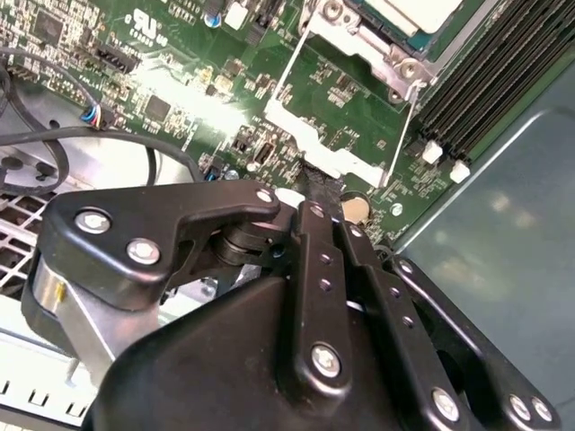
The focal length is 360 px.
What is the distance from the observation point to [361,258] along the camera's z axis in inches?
4.40

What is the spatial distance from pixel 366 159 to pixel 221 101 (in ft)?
0.278

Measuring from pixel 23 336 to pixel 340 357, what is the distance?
161 millimetres

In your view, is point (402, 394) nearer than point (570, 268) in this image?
Yes

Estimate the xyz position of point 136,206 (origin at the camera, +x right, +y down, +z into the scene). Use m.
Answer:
(-0.034, -0.002, 0.081)

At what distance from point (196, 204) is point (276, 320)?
0.124 ft

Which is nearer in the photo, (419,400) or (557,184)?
(419,400)

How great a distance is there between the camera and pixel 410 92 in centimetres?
17.9

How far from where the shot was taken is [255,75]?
178mm

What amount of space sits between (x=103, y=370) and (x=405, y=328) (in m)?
0.063

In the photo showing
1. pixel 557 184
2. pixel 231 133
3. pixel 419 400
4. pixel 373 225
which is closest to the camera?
pixel 419 400

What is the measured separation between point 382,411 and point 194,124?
0.165m

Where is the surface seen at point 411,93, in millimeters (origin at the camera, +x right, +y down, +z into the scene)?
(63, -61, 180)

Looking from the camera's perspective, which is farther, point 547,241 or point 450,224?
point 450,224

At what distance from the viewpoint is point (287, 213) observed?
0.125 m

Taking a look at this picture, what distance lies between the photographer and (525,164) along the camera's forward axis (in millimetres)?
173

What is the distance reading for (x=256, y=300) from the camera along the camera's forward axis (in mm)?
78

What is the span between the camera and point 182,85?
18.0cm

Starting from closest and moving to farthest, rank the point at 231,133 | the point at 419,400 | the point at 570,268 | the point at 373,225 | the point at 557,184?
the point at 419,400 < the point at 570,268 < the point at 557,184 < the point at 231,133 < the point at 373,225

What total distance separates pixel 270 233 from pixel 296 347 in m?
0.052

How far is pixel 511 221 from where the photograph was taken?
0.539ft

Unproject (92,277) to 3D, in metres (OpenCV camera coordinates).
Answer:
(-0.036, 0.012, 0.066)

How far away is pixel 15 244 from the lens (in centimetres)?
17.7
